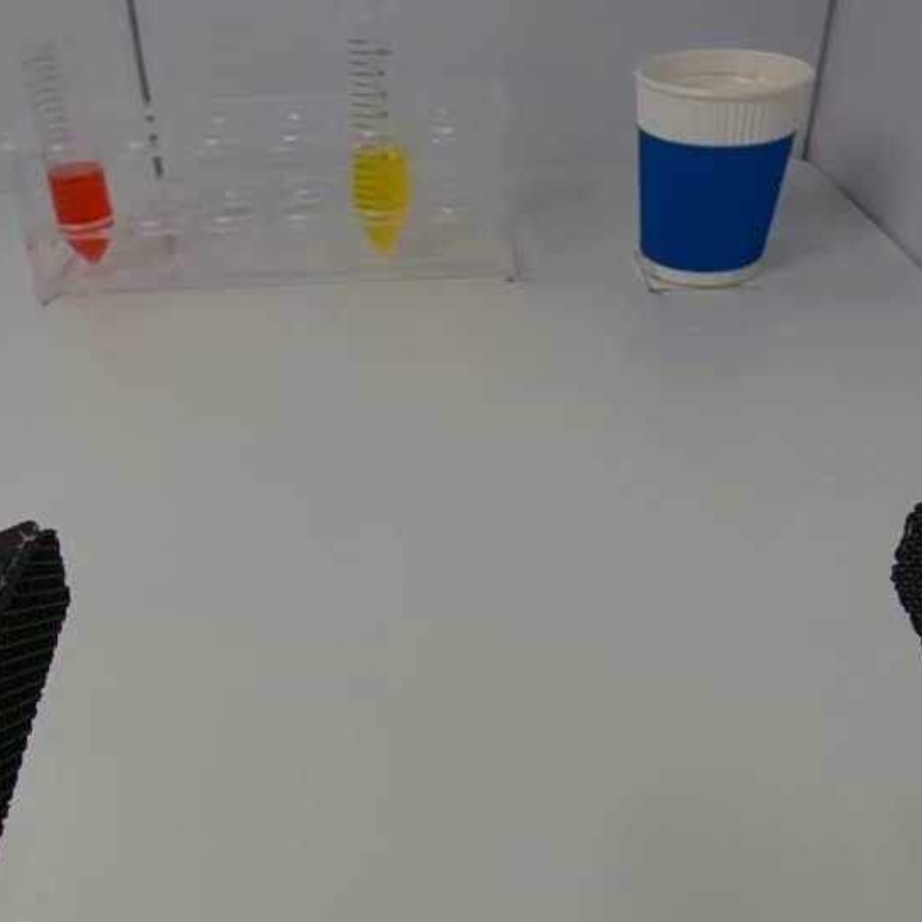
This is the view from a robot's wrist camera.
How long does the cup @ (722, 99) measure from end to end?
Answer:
That's around 10.9cm.
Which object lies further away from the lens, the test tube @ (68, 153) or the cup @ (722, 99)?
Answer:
The more distant is the test tube.
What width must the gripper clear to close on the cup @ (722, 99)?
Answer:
Probably around 6.3cm.
